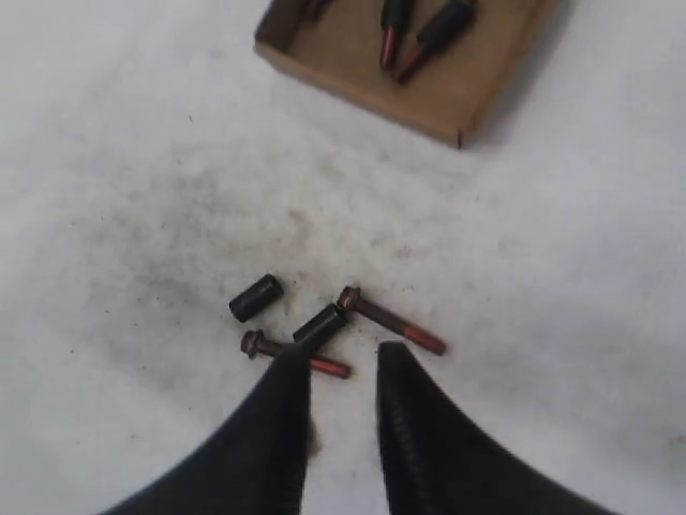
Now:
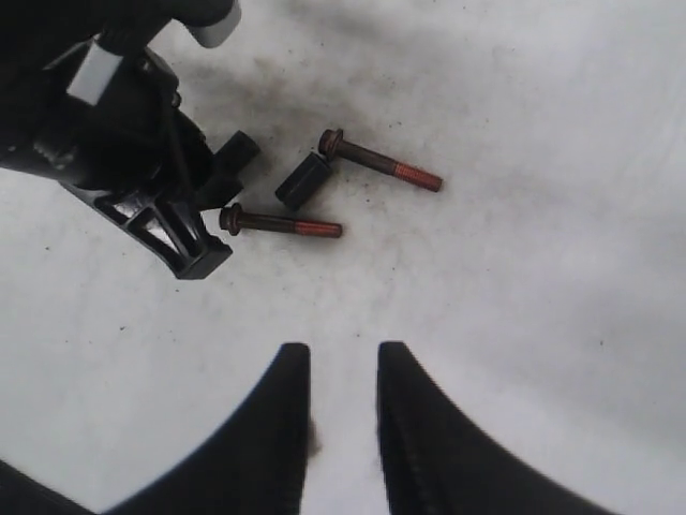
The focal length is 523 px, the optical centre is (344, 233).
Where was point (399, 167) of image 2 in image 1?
[408, 329]
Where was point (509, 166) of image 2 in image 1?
[505, 342]
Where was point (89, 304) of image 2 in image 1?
[106, 410]
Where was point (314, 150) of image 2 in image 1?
[333, 301]
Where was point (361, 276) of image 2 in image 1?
[363, 421]
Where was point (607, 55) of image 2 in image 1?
[596, 259]
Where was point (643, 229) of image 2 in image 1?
[617, 417]
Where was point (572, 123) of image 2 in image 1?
[563, 314]
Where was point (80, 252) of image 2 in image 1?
[104, 360]
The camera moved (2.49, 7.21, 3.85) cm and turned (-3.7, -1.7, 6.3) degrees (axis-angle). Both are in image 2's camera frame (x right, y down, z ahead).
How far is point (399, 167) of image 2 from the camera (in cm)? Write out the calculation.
Match in image 1: (408, 329)
Lens distortion: small
Without the rotation = (408, 329) rotated by (3.7, 1.7, -6.3) degrees = (431, 286)
Parallax in y = 286 - 167 = 119 px
Pixels from centre = 286 - 233 = 53 px
Depth = (focal length * move down - pixels from centre * move ahead) / parallax = (523 * 7.21 - 53 * 3.85) / 119 = (3770.83 - 204.05) / 119 = 3566.78 / 119 = 30.0 cm
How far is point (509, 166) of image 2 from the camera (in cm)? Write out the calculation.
Match in image 1: (505, 342)
Lens distortion: small
Without the rotation = (505, 342) rotated by (3.7, 1.7, -6.3) degrees = (530, 289)
Parallax in y = 289 - 166 = 123 px
Pixels from centre = 289 - 233 = 56 px
Depth = (focal length * move down - pixels from centre * move ahead) / parallax = (523 * 7.21 - 56 * 3.85) / 123 = (3770.83 - 215.6) / 123 = 3555.23 / 123 = 28.9 cm
